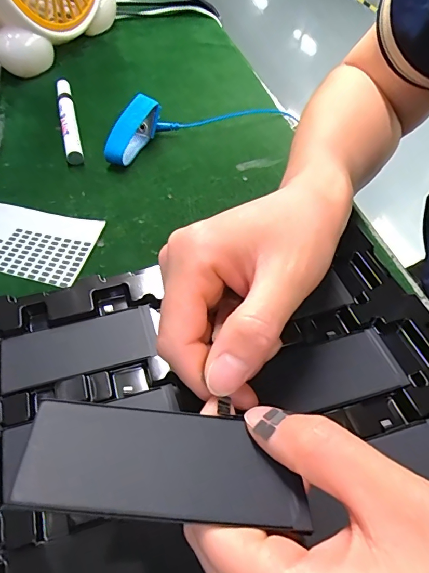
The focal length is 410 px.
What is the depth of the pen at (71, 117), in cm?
40.6
